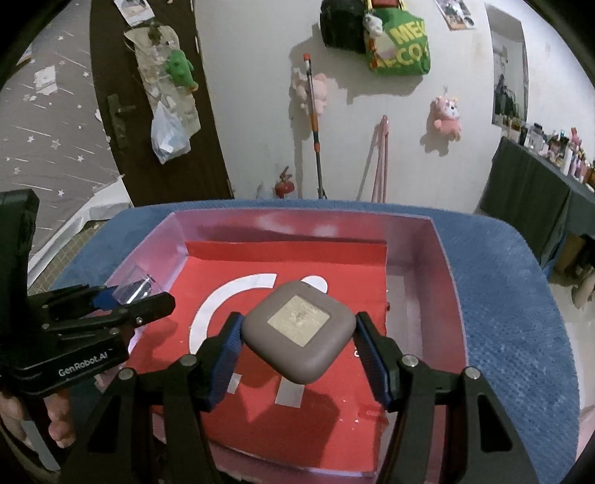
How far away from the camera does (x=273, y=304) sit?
0.371 feet

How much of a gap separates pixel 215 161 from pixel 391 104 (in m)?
1.140

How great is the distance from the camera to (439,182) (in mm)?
1168

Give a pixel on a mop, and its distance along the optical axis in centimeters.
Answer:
(314, 123), 103.1 centimeters

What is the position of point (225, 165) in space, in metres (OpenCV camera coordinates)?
(-0.516, -0.662, 1.477)

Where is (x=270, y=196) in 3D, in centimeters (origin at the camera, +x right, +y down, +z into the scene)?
(-20.0, -44.5, 158.2)

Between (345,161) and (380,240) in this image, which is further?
(345,161)

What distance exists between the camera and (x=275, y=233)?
254mm

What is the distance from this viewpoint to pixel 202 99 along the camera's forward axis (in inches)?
41.92

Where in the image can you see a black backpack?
[340,24]

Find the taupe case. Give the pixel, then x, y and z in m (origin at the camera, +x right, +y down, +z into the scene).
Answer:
(299,339), at (0.001, 0.036, 0.098)

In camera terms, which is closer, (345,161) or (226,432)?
(226,432)

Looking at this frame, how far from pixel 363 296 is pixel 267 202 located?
25.1 centimetres

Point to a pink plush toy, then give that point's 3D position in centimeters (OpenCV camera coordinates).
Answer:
[446, 117], at (76.9, -73.2, 82.6)

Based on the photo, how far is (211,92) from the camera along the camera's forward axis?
3.600 feet

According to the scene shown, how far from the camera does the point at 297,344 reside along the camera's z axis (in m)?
0.096

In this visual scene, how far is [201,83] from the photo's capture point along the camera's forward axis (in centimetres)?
100.5

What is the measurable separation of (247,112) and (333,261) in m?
1.342

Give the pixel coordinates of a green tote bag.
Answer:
(400, 44)

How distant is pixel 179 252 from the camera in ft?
0.952

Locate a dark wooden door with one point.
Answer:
[133, 80]

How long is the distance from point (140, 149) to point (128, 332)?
3.411ft

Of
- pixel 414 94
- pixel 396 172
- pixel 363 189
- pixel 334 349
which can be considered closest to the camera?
pixel 334 349
